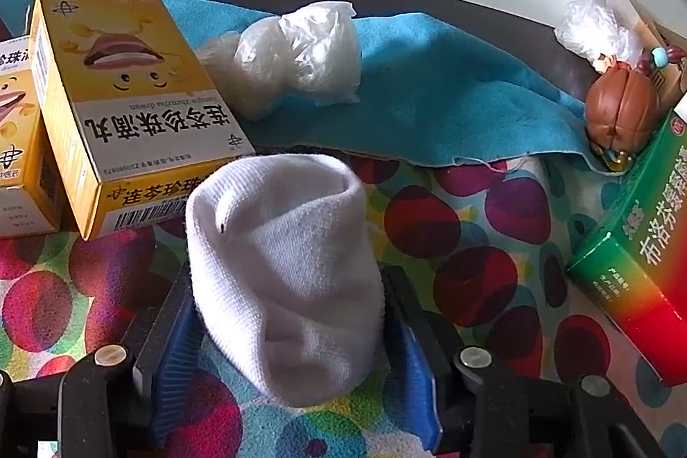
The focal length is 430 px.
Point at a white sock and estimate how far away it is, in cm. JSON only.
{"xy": [285, 273], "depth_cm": 8.3}
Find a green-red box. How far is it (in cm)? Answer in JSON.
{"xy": [651, 258], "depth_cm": 10.0}
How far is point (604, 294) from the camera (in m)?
0.114
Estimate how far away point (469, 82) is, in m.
0.171
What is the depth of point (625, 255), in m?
0.102
